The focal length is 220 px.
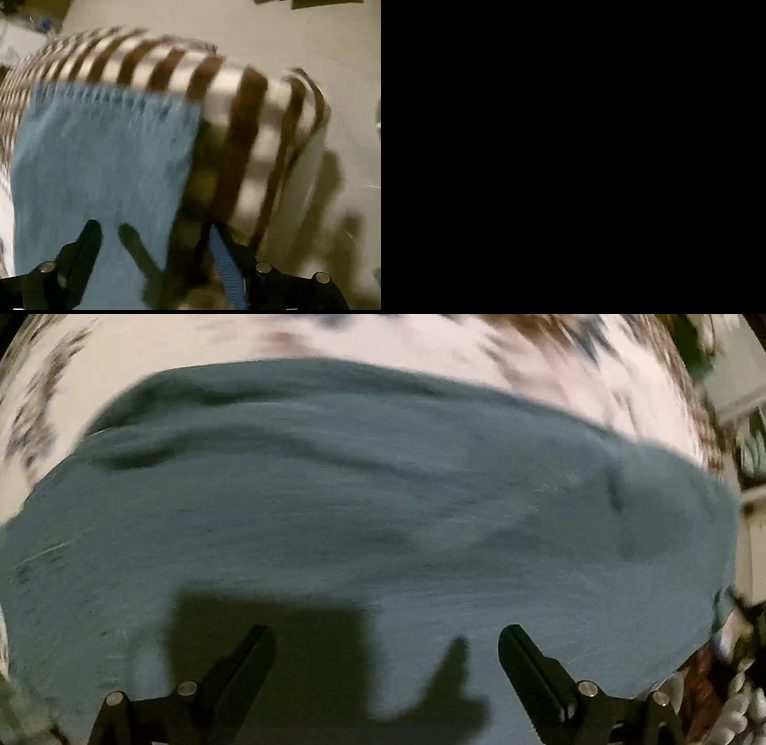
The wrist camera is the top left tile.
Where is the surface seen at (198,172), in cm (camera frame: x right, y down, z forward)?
(0.4, 0.8, 10.6)

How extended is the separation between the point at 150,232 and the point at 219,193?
42 millimetres

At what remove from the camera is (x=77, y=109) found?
13.1 cm

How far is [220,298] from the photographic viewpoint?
10.2cm

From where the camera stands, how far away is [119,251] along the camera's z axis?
0.369ft

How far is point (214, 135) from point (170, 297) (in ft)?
0.31

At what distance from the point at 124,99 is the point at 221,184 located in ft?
0.24

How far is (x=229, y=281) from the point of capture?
0.245 feet

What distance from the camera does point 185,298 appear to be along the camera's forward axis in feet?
0.35

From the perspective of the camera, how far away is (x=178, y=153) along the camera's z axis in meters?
0.10

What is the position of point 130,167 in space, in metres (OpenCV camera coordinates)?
(-0.032, 0.006, 0.113)

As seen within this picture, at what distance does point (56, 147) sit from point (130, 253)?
9.5 centimetres

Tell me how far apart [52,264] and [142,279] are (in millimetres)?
62

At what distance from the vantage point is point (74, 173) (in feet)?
0.42

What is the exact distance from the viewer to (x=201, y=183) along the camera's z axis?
0.348 feet

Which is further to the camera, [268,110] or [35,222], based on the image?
[35,222]

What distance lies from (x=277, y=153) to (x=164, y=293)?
9.9 centimetres

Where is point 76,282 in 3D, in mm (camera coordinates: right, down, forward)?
(-41, 47, 61)

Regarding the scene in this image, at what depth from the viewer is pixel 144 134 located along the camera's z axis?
111 millimetres
